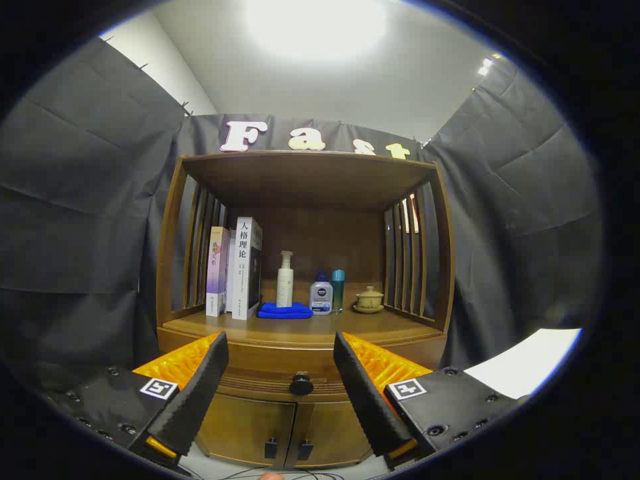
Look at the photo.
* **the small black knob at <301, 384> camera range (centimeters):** 26.0
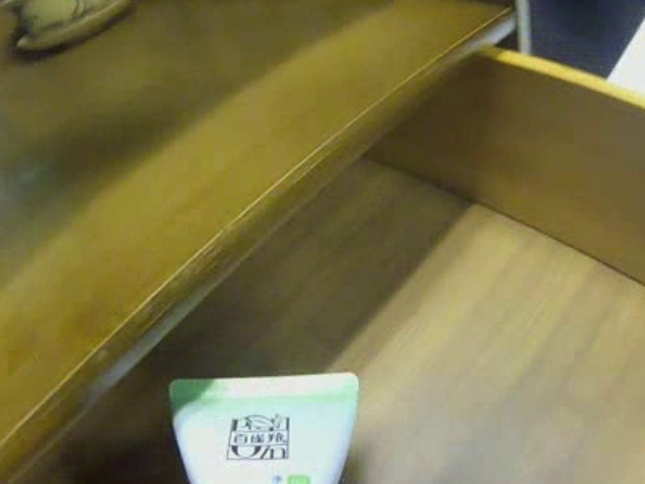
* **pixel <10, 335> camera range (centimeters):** 12.1
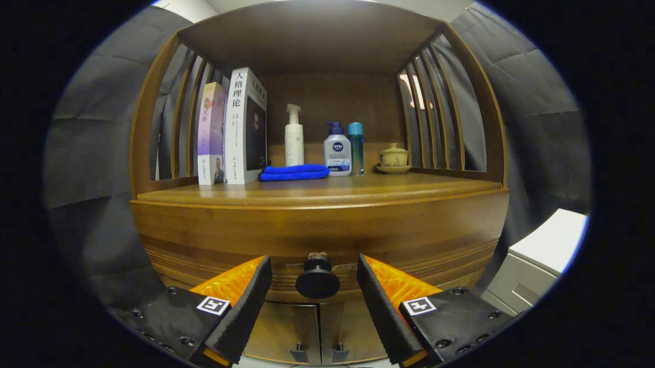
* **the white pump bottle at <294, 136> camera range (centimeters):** 40.5
